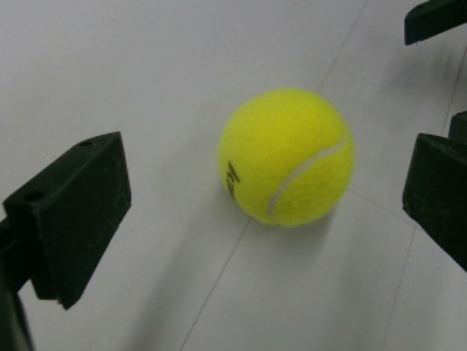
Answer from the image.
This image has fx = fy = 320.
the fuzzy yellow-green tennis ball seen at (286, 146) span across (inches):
2.4
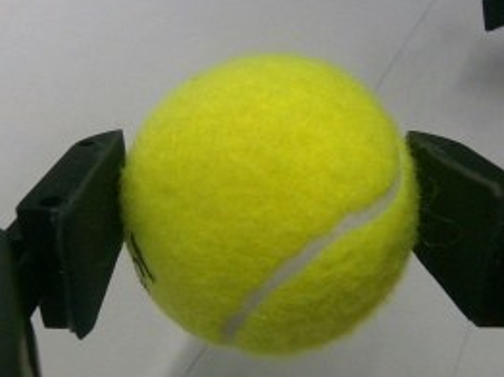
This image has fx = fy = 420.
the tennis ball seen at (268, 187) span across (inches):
2.5
